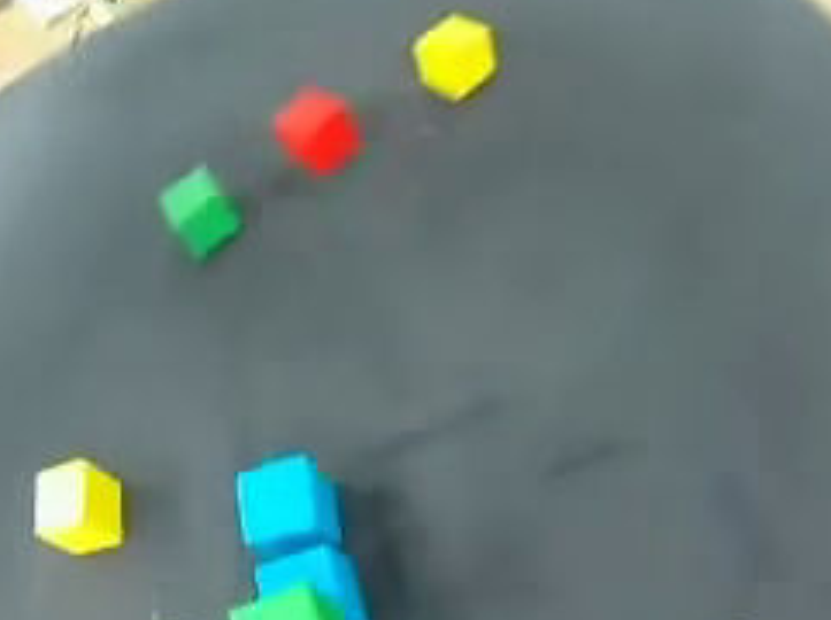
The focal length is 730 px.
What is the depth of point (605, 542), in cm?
26.8
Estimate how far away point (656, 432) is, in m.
0.284
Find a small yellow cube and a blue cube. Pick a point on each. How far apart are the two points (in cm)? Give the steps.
Small yellow cube: at (74, 501), depth ≈ 28.1 cm
Blue cube: at (287, 504), depth ≈ 26.5 cm
Offset in the image plane ≈ 10.6 cm
Depth offset = 28.1 − 26.5 = 1.6 cm
Total distance = √(offset in the image plane² + depth offset²) = √(10.6² + 1.6²) = 10.7 cm
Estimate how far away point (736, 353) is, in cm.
29.3
